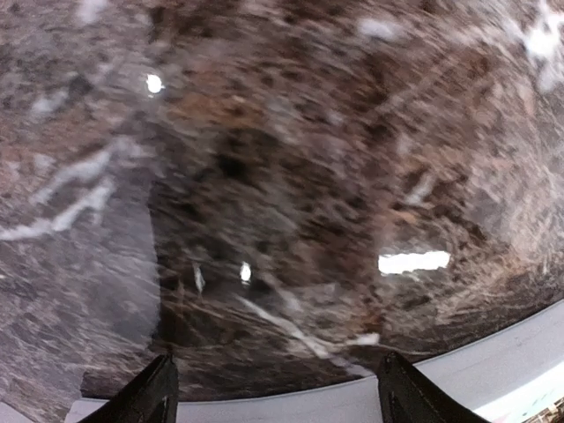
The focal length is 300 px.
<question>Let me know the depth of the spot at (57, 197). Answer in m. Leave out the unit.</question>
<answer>0.07</answer>
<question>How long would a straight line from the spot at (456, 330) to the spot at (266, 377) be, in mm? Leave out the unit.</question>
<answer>78</answer>
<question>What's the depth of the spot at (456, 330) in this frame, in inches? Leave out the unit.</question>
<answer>4</answer>
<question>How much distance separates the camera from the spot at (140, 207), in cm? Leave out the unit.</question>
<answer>7</answer>
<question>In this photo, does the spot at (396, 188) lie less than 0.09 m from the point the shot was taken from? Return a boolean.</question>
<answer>True</answer>
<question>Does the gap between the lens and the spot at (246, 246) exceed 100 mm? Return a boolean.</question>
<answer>False</answer>
